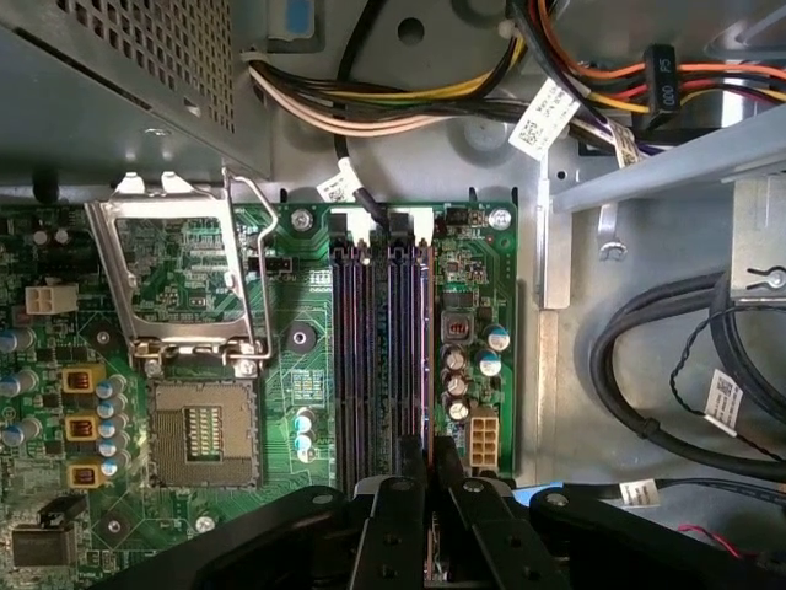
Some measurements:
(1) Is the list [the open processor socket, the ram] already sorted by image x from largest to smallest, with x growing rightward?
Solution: no
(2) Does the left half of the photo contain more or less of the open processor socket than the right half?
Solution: more
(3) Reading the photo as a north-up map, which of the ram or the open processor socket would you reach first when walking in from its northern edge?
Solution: the ram
